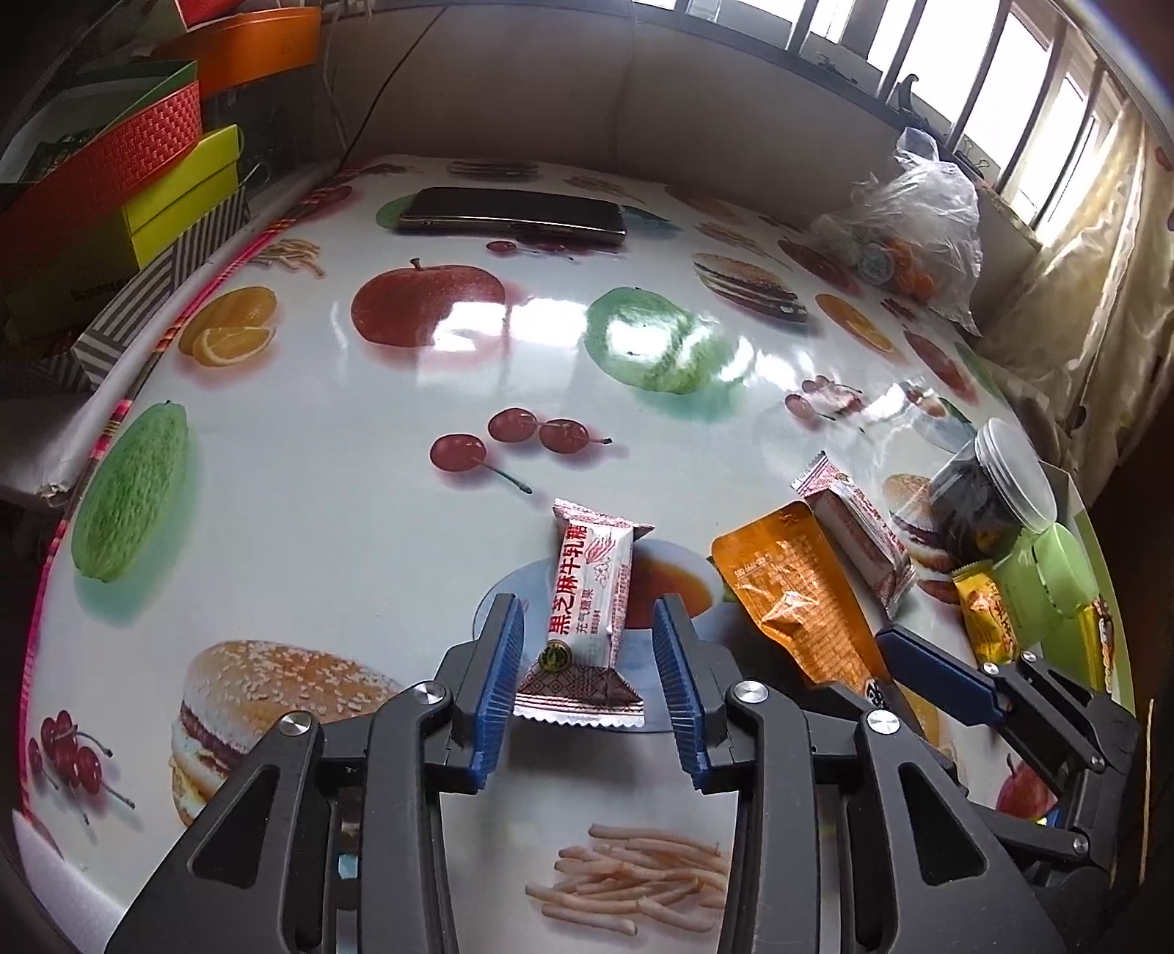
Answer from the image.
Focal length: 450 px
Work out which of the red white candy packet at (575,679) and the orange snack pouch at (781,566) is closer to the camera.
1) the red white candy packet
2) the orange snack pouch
1) the red white candy packet
